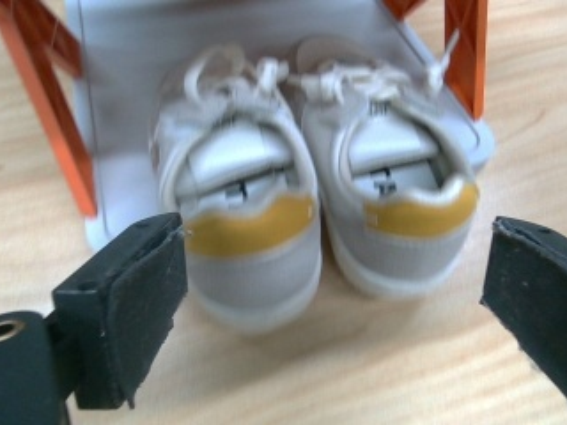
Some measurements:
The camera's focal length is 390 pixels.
**Question:** Tell me: the point at (266, 388) or the point at (470, 32), which is nearer the camera?
**Answer:** The point at (266, 388).

**Question:** Please estimate how far the point at (202, 183) lies from the point at (225, 362). [centimeters]
**Answer:** Approx. 8.5 cm.

**Question:** Does the camera see the point at (147, 395) at a greater distance than the point at (105, 27)? Write 1 for yes and 0 for no.
**Answer:** 0

**Question:** How far away does the point at (202, 183) sit from the point where this was shot (centimeters)?
**Answer:** Approx. 14.9 cm.

**Question:** Guess how far the point at (225, 362) is from the lens. [centimeters]
**Answer:** Approx. 17.7 cm.

